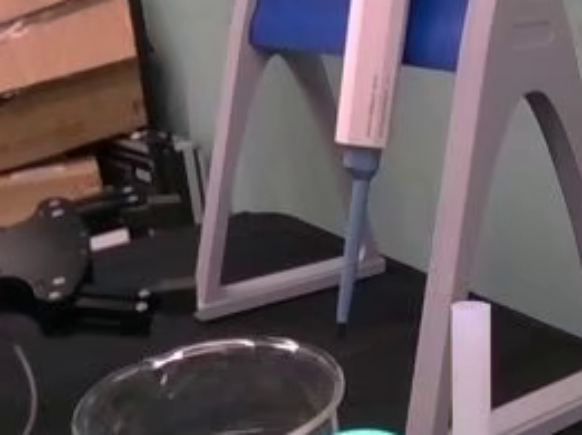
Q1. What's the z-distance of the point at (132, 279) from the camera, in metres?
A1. Its depth is about 0.790 m.

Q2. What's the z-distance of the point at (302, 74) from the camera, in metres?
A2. Its depth is about 0.670 m.

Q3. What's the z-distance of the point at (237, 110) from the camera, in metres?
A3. Its depth is about 0.649 m.

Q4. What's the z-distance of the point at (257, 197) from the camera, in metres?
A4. Its depth is about 1.728 m.

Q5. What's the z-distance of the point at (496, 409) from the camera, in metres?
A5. Its depth is about 0.477 m.

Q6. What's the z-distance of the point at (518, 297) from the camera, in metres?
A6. Its depth is about 1.038 m.

